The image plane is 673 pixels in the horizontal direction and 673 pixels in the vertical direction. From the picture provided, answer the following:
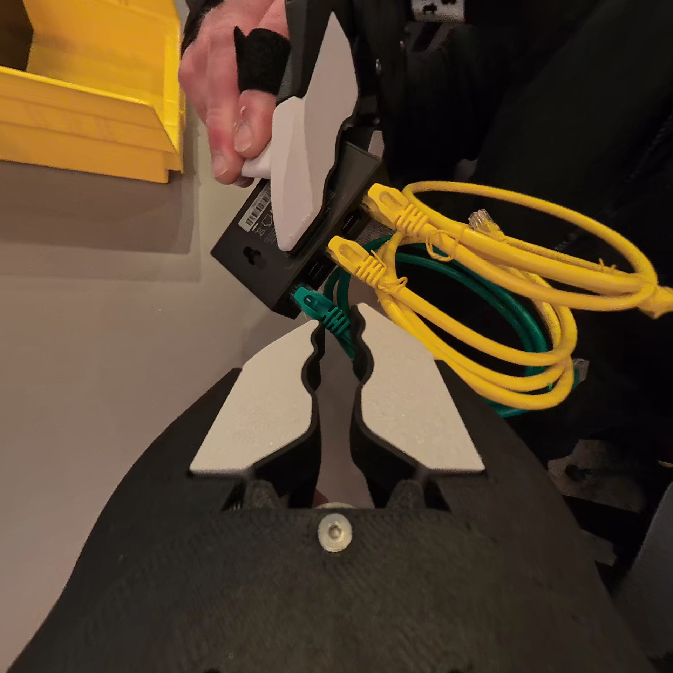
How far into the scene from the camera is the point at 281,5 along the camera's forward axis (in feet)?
0.40

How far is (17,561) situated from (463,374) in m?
0.33

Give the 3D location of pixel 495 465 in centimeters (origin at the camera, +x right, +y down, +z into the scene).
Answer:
(3.6, 2.9, 6.3)

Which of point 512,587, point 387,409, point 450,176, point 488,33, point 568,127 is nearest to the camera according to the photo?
point 512,587

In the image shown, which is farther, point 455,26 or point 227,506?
point 455,26

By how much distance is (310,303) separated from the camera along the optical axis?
0.441 ft

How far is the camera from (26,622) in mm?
198

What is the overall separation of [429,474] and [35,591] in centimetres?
31.7

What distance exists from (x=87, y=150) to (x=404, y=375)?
374 millimetres

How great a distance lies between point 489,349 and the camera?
12.3 cm

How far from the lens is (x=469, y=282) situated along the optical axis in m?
0.17

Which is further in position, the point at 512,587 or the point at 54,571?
the point at 54,571

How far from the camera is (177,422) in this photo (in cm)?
7.3

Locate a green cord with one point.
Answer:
[320,309]

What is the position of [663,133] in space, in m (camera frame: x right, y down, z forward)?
(0.230, -0.143, 0.199)

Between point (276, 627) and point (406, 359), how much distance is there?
72 mm

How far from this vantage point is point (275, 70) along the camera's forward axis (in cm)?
11.9

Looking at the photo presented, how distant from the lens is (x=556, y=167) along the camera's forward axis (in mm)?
242

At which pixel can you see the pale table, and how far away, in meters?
[91,327], 0.262 meters
